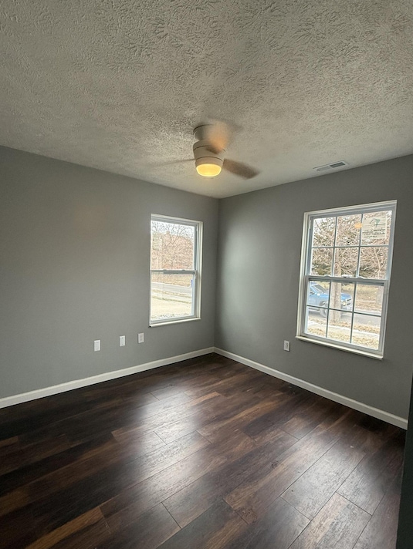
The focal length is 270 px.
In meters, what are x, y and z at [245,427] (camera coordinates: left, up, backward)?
(-0.35, -1.40, -2.40)

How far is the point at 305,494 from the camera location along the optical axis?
172cm

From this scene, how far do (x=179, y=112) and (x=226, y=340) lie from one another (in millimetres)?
3222

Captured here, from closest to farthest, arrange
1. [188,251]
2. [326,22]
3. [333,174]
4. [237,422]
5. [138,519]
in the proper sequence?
[326,22] < [138,519] < [237,422] < [333,174] < [188,251]

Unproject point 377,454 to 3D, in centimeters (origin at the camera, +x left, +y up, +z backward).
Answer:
(-136, -145, -215)

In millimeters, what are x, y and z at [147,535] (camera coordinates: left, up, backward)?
(323, -1420, -1382)

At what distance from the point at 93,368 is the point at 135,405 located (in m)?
0.80

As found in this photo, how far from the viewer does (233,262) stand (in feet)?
13.5

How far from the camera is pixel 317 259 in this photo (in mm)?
3253

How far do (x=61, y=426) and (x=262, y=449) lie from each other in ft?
5.72

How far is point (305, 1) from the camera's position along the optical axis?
1.13 meters

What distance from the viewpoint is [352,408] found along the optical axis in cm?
284

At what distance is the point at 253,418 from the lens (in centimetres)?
256

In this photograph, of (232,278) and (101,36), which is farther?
(232,278)

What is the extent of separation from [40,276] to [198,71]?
235 centimetres

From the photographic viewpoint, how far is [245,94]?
1.69 metres

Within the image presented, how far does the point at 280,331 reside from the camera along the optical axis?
11.5 ft

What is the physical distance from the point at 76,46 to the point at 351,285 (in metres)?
2.99

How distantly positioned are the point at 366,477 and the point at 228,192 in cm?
342

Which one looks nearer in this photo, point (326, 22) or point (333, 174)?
point (326, 22)

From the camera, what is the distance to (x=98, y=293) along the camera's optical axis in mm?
3136

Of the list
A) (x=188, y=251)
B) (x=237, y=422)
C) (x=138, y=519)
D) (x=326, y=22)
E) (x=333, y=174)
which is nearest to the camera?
(x=326, y=22)

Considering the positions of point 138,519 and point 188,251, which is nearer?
point 138,519
